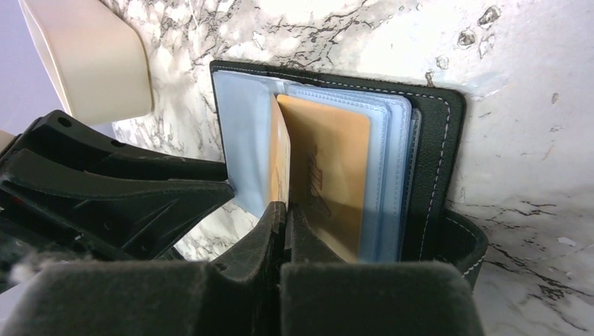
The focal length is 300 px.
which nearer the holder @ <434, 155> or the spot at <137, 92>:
The holder @ <434, 155>
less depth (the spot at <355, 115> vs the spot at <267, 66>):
The spot at <355, 115>
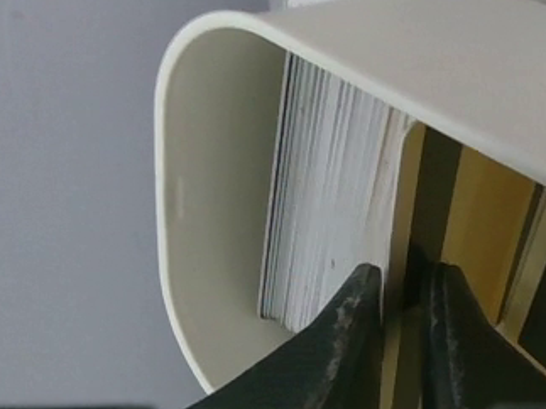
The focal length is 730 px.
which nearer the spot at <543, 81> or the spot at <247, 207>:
The spot at <543, 81>
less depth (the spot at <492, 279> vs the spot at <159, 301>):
The spot at <492, 279>
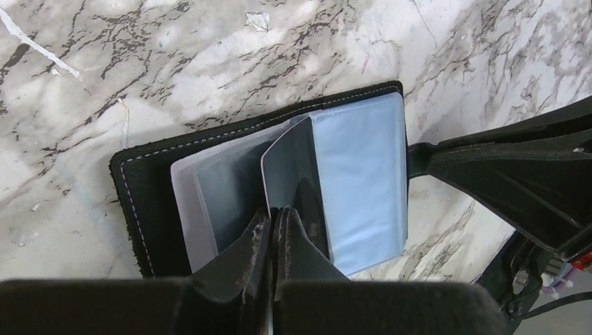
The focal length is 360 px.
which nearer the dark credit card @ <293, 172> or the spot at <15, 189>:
The spot at <15, 189>
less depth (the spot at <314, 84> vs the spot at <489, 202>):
The spot at <314, 84>
